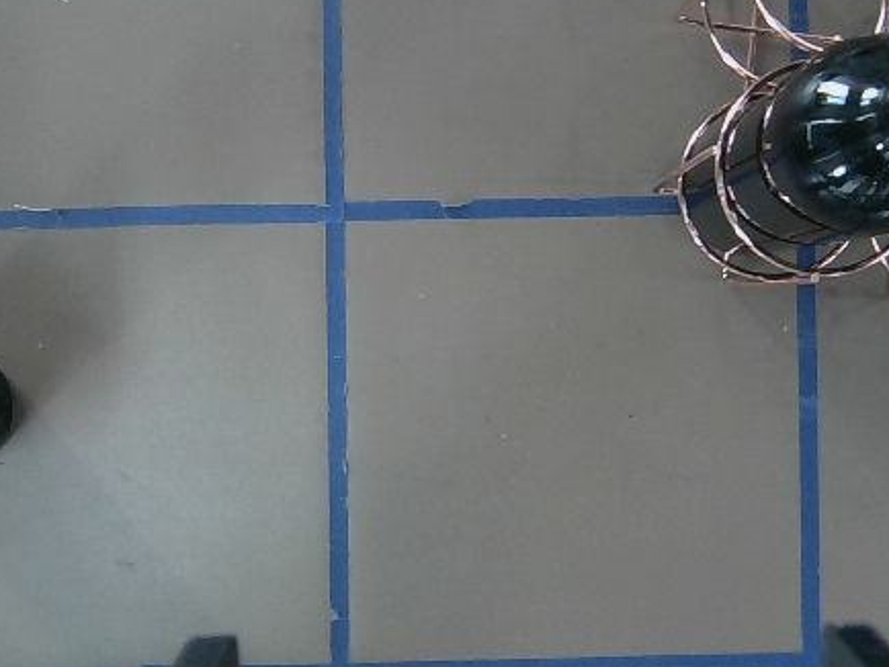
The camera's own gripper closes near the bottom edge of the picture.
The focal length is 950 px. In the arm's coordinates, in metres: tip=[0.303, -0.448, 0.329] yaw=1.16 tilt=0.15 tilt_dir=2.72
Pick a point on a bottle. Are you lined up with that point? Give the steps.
Bottle: at (865, 142)
Spot straight below the gripper: (479, 452)
Error right in the image ≈ 0.127 m
Error up in the image ≈ 0.119 m
Image right, in the arm's axes = (cos(yaw), sin(yaw)) = (cos(1.16), sin(1.16)) = (0.399, 0.917)
Image up, in the arm's axes = (-sin(yaw), cos(yaw)) = (-0.917, 0.399)
Move = error right × image right + error up × image up = 0.127 × (0.399, 0.917) + 0.119 × (-0.917, 0.399) = (-0.058, 0.164) m
Target = tip + move = (0.303, -0.448) + (-0.058, 0.164) = (0.245, -0.284) m
Length of the move = √((-0.058)² + 0.164²) = 0.174 m
Lined up (within 0.02 m)? 0.174 ≥ 0.02, so no
